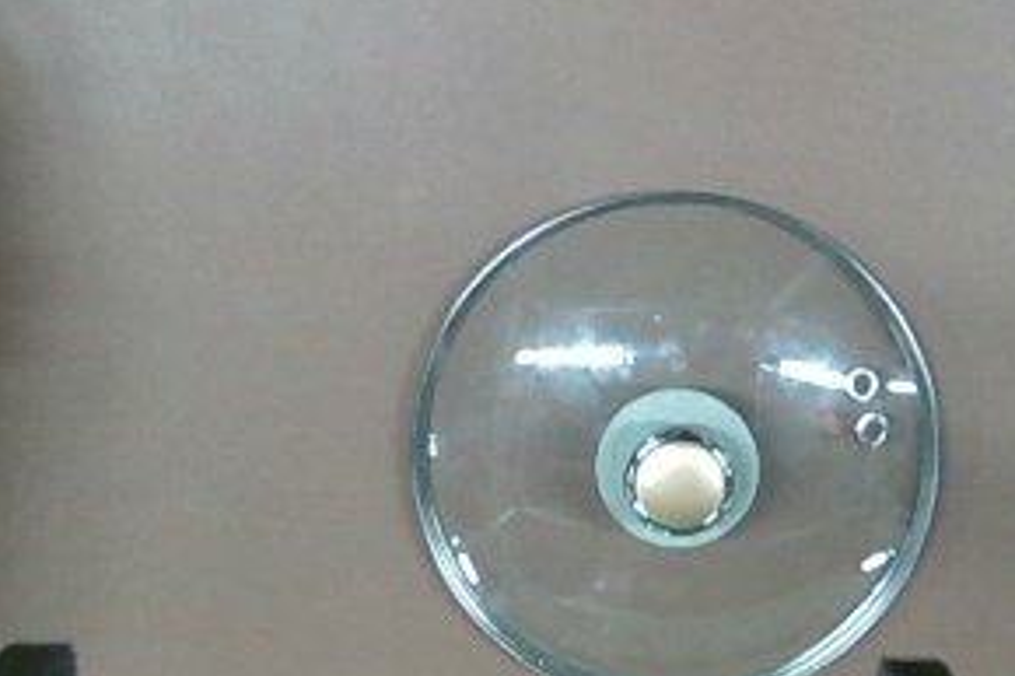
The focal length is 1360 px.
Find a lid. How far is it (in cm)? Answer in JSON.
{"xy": [673, 450], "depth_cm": 56.6}
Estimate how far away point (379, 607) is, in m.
0.64
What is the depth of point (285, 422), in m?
0.64
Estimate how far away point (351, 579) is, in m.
0.64
